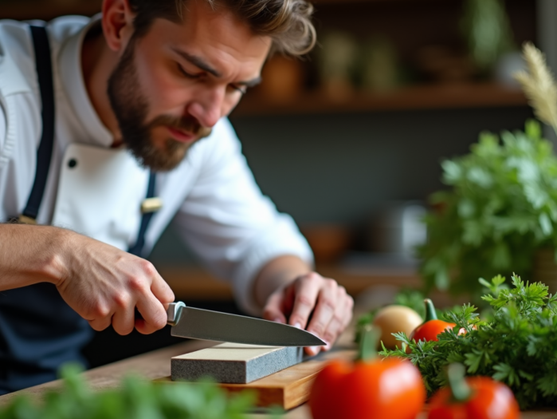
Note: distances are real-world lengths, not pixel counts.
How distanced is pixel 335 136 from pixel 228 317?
7.82 ft

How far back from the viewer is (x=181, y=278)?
305 cm

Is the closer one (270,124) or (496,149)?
(496,149)

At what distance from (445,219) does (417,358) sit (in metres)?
0.66

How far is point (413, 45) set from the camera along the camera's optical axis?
323cm

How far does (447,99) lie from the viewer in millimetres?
2953

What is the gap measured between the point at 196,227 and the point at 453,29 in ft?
6.13

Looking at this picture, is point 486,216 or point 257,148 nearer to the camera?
point 486,216

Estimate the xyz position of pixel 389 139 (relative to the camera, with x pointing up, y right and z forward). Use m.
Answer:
(0.33, 0.53, 3.28)

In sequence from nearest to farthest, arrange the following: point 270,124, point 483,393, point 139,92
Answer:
point 483,393 → point 139,92 → point 270,124

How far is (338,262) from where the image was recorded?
3.17 m

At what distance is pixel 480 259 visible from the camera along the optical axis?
1.42 metres

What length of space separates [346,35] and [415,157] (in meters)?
0.66

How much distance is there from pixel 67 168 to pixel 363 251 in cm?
211

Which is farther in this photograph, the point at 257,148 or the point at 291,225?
the point at 257,148

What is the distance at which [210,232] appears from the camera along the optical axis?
1840mm

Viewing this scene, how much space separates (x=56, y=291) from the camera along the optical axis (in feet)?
4.78

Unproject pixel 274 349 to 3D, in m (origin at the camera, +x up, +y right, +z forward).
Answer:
(-0.20, -0.01, 1.01)

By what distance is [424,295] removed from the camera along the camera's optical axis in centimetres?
150

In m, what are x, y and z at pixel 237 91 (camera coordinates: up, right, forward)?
(0.24, -0.08, 1.38)

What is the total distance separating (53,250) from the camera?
99 cm

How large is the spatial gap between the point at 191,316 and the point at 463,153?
2420 mm

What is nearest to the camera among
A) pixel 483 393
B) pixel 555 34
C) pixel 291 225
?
pixel 483 393
